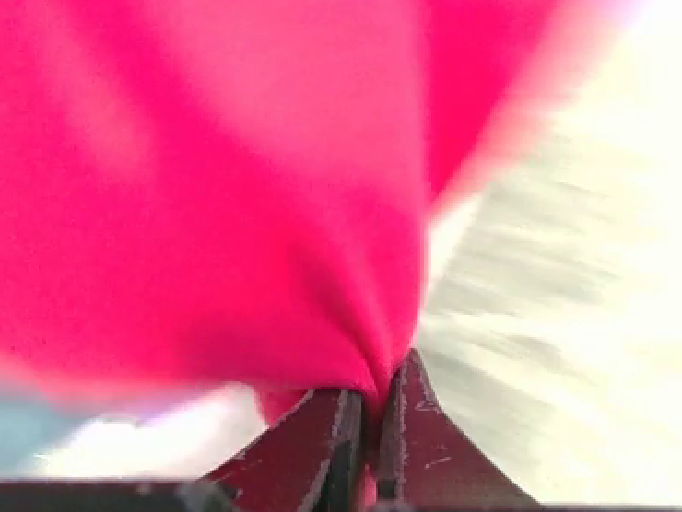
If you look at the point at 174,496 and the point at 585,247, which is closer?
the point at 174,496

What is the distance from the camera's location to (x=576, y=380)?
0.348 meters

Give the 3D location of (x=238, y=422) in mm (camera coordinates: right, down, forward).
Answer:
(-41, 67, 294)

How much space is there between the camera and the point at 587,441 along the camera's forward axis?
349mm

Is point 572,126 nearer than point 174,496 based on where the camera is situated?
No

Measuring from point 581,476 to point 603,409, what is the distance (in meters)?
0.035

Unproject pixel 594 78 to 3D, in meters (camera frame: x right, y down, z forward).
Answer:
(0.128, -0.090, 0.354)

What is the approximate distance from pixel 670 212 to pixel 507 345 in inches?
4.51

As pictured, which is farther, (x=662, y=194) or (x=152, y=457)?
(x=662, y=194)

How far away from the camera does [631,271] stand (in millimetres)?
356

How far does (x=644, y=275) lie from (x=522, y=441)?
106 millimetres

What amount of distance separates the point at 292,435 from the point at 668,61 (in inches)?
13.54

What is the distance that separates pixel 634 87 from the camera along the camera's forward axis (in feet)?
1.178

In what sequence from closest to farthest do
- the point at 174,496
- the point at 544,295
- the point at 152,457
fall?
the point at 174,496, the point at 152,457, the point at 544,295

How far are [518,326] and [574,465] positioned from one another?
7.7 cm

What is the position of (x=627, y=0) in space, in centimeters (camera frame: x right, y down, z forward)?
(14.3, -12.7, 34.9)

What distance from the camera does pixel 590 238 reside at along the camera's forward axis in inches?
13.85

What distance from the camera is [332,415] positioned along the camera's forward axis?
103 mm

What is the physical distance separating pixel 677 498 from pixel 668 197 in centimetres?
15.8

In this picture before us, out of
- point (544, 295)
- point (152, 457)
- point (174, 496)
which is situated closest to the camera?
point (174, 496)

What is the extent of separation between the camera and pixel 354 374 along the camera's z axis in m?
0.124

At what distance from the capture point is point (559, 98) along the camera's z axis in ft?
1.148

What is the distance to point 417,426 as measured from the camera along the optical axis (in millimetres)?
98
